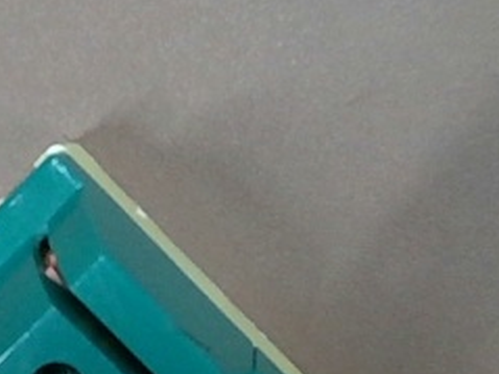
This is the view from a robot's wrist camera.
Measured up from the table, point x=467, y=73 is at 0 mm.
